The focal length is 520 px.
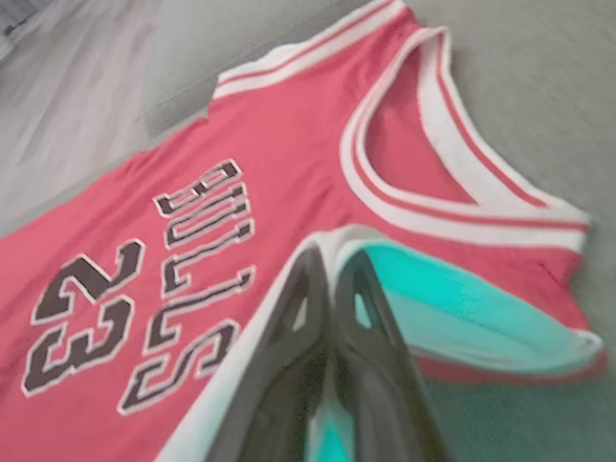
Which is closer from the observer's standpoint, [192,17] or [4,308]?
[4,308]

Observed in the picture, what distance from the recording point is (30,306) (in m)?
0.352

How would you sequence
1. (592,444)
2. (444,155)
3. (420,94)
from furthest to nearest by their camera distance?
1. (420,94)
2. (444,155)
3. (592,444)

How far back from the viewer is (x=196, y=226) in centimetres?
30.7

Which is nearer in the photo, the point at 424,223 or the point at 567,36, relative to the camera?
the point at 424,223

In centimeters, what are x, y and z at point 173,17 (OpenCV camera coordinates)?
(-17.9, -28.5, 68.8)

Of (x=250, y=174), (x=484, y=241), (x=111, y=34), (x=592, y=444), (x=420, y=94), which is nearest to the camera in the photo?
(x=592, y=444)

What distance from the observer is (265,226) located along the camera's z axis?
270mm

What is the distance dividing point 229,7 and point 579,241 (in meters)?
0.527

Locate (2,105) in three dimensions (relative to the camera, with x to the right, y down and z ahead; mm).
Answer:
(-1406, -580, 2403)

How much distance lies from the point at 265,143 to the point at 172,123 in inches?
12.55

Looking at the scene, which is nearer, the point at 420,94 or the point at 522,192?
the point at 522,192

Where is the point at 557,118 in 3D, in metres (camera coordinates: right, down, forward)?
(0.111, -0.050, 0.224)

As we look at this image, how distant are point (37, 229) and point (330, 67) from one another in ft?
0.908

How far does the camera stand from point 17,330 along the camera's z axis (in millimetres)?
343

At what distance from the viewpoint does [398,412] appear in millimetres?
67

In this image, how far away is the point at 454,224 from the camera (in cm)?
20.8

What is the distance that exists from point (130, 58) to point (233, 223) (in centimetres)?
181.7

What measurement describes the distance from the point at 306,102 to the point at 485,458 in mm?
226

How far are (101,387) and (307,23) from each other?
41.2 centimetres

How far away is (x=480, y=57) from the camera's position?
275 millimetres

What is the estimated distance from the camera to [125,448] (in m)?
0.234

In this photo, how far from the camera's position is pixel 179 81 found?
0.594m
